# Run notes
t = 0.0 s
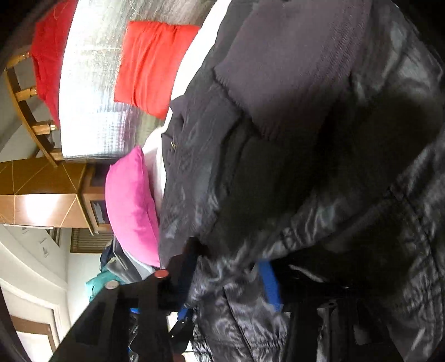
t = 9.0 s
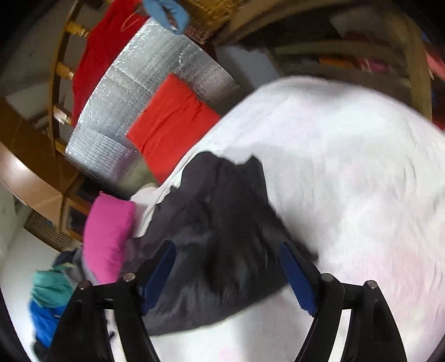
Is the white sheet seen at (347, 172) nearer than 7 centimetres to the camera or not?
No.
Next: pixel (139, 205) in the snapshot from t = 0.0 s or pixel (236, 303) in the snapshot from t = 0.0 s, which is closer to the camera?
Pixel (236, 303) in the snapshot from t = 0.0 s.
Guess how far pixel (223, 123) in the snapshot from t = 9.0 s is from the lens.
48.3 centimetres.
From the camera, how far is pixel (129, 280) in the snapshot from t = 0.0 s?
65.6 centimetres.
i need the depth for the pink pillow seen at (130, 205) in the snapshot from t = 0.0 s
42.8 centimetres.
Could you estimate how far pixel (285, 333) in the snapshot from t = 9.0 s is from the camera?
12.1 centimetres.
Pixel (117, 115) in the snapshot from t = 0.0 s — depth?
66.6 centimetres.
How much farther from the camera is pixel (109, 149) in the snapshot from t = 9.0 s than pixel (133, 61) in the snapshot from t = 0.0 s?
35.8 centimetres.
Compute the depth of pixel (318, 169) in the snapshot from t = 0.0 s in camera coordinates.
7.2 centimetres.
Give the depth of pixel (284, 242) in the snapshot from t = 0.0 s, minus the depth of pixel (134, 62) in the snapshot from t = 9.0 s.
-45.9 centimetres.
